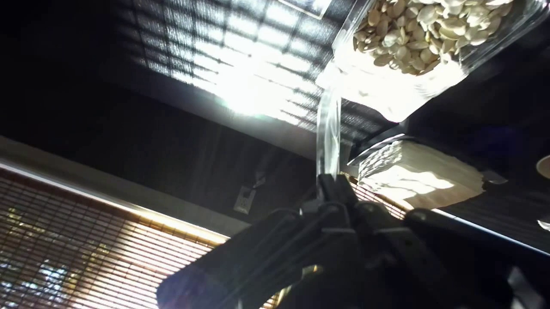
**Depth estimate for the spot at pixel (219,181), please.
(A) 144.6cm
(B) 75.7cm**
(A) 144.6cm

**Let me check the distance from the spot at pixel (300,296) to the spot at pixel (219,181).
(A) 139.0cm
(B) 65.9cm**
(A) 139.0cm

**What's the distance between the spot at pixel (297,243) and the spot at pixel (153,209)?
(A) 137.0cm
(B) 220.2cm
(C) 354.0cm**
(A) 137.0cm

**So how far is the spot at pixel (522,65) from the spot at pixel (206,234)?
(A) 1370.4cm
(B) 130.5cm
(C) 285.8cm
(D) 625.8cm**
(B) 130.5cm

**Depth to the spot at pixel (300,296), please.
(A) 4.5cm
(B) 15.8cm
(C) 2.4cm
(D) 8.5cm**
(D) 8.5cm

